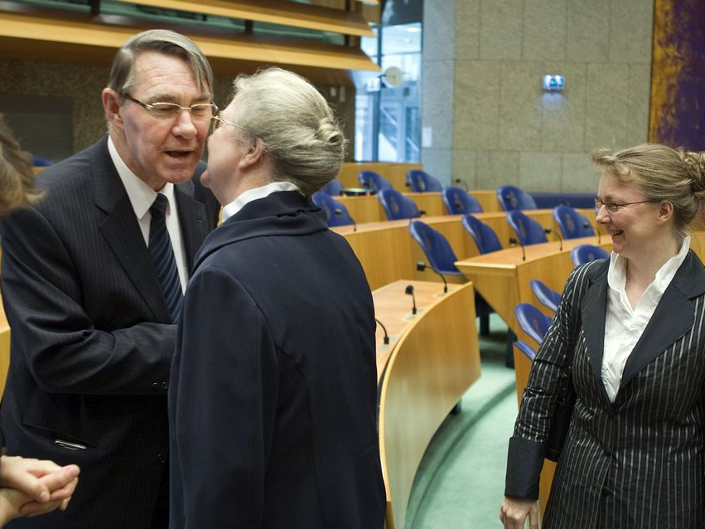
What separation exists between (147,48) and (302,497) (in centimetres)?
87

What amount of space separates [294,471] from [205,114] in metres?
0.73

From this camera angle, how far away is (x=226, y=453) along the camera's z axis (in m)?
1.18

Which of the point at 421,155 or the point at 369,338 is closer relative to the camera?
the point at 369,338

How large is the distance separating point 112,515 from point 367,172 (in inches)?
394

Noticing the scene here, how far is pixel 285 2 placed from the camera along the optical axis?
10607 mm

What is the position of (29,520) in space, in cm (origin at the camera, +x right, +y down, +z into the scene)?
(-57, 45, 149)

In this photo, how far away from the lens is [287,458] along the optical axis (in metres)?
1.25

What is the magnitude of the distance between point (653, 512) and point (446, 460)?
2.60 meters

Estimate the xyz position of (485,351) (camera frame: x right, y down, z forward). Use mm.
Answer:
(1004, 662, 6346)

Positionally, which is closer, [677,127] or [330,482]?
[330,482]

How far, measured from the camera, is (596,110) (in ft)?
44.3

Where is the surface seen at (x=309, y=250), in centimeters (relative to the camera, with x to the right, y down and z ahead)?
(-7, -2, 131)

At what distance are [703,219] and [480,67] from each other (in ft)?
38.7

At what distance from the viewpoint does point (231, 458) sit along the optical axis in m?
1.18

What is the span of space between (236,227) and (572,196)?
39.7 ft

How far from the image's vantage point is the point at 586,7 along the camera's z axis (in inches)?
525

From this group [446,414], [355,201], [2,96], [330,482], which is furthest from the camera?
[2,96]

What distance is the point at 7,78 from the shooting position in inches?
402

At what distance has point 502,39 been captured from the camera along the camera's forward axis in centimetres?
1341

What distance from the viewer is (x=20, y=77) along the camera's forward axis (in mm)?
10301

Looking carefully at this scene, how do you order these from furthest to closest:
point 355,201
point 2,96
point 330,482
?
point 2,96 → point 355,201 → point 330,482

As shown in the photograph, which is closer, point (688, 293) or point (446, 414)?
point (688, 293)
